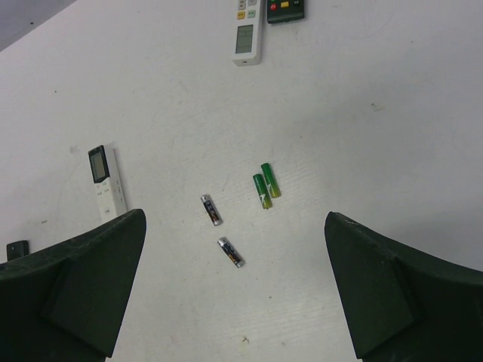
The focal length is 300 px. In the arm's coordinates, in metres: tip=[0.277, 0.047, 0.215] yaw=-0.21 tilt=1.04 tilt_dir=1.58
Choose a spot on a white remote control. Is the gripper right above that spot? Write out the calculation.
White remote control: at (247, 49)
Going straight down, the gripper lands at: (299, 218)
Offset right in the picture ≈ -0.058 m
Offset up in the picture ≈ 0.211 m
Picture right, in the arm's axes = (cos(yaw), sin(yaw)) = (cos(-0.21), sin(-0.21)) = (0.978, -0.208)
Picture up, in the arm's axes = (-sin(yaw), cos(yaw)) = (0.208, 0.978)
Move = offset right × picture right + offset up × picture up = -0.058 × (0.978, -0.208) + 0.211 × (0.208, 0.978) = (-0.013, 0.218) m
Goal = tip + move = (0.277, 0.047) + (-0.013, 0.218) = (0.264, 0.265) m
Distance to move = √((-0.013)² + 0.218²) = 0.218 m
Lined up (within 0.02 m)? 0.218 ≥ 0.02, so no
